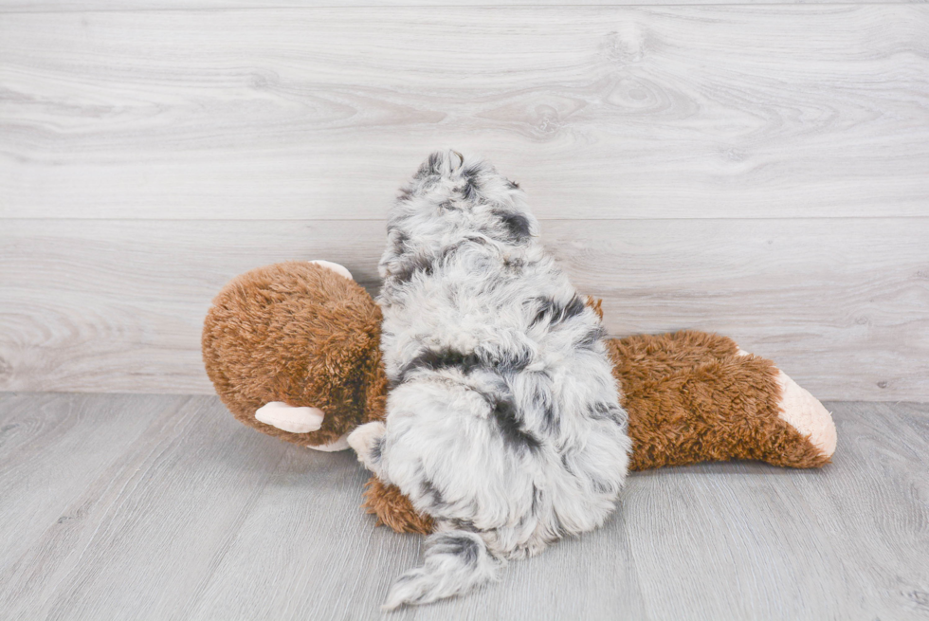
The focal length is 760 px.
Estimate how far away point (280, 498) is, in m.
0.538
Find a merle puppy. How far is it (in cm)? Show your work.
Pixel: (489, 382)
Opposite edges: (459, 155), (497, 572)
Size in the image = √((497 − 459)² + (572 − 155)²) = 419 px
True size ≈ 25.7 cm
Distance from the camera = focal length × true size ÷ size in the image = 760 × 25.7 ÷ 419 = 46.6 cm
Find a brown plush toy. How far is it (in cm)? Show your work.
Pixel: (339, 380)
Opposite edges: (202, 342), (832, 423)
Size in the image = √((832 − 202)² + (423 − 342)²) = 635 px
True size ≈ 44.1 cm
Distance from the camera = focal length × true size ÷ size in the image = 760 × 44.1 ÷ 635 = 52.8 cm
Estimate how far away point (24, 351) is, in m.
0.673
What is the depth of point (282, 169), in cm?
59.2
